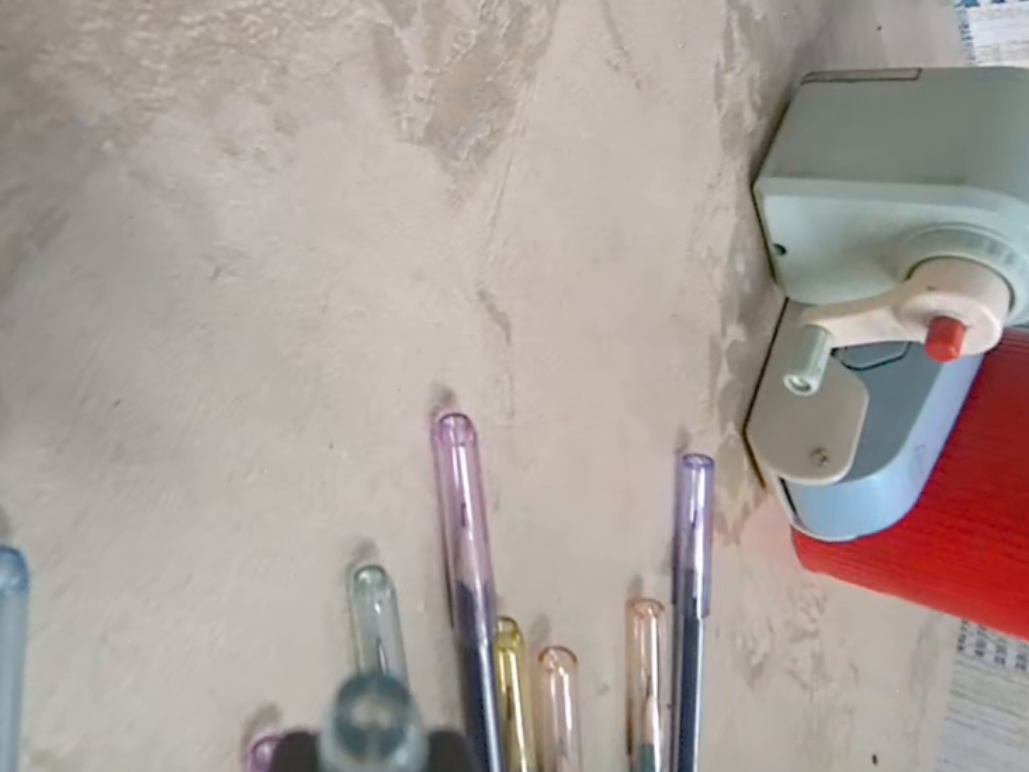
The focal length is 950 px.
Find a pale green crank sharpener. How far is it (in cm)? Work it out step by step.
Location: (931, 182)
Edges: (921, 488), (934, 69)
Size in pixels = √((934 − 921)² + (488 − 69)²) = 419 px
Physical size ≈ 12.4 cm
Distance from the camera = focal length × physical size ÷ size in pixels = 950 × 12.4 ÷ 419 = 28.1 cm
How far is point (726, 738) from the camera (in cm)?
32.9
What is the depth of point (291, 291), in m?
0.161
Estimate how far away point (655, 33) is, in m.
0.254
